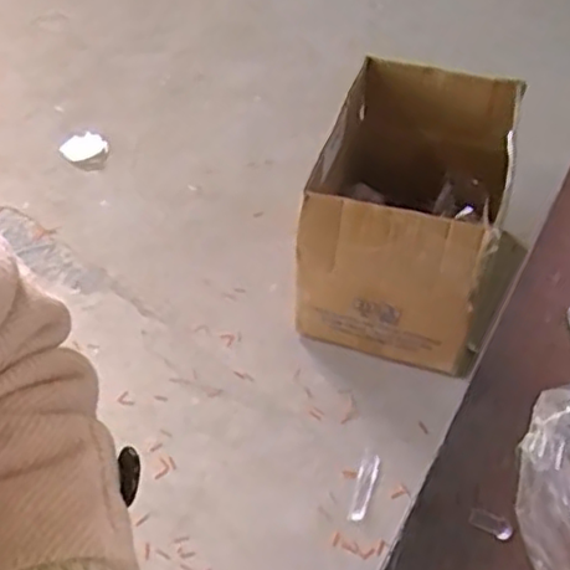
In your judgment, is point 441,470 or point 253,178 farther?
point 253,178

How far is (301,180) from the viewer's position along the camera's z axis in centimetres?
155.3

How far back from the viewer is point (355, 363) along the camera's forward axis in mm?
1270

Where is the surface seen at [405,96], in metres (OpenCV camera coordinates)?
(0.208, -0.327, 1.348)

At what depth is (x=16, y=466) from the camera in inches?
12.03

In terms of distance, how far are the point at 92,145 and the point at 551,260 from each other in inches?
51.38

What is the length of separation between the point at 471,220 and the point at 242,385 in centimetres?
43.9

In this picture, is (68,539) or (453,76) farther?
(453,76)

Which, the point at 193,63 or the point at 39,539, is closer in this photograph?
the point at 39,539

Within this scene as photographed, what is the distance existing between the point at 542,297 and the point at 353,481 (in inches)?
30.01

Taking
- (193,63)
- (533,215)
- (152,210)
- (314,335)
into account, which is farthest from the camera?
(193,63)

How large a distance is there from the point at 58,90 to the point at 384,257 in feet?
3.313

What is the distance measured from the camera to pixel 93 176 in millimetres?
1576

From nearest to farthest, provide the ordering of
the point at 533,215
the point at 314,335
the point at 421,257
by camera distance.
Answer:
the point at 421,257 → the point at 314,335 → the point at 533,215

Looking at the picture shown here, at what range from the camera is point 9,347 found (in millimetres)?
339

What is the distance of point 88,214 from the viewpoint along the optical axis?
150.8 centimetres

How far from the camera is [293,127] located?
5.857ft

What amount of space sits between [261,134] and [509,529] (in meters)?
1.502

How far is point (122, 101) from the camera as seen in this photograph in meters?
1.731

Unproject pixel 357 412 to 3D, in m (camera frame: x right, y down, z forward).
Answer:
(0.110, 0.197, 1.209)

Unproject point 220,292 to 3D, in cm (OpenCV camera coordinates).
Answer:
(-11.6, 1.3, 137.9)

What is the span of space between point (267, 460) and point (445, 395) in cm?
30.6

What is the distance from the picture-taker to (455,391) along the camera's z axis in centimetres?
124.0
